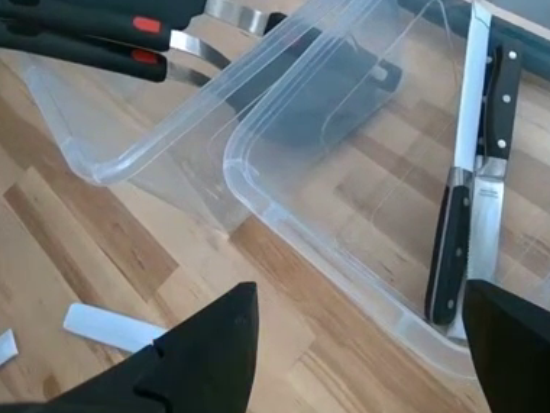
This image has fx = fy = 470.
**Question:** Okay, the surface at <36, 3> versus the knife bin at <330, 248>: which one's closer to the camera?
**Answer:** Looks like the knife bin at <330, 248>.

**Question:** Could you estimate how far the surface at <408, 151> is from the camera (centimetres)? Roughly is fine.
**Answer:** Looks like 39 centimetres.

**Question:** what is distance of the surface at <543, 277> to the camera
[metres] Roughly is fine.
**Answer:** The depth is 0.32 metres.

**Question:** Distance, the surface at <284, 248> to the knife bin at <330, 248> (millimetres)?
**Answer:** Approximately 171 millimetres.

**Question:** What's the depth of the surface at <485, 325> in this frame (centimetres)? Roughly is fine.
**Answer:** The camera is 9 centimetres from the surface at <485, 325>.

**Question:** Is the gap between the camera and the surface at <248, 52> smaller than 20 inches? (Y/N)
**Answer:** Y.

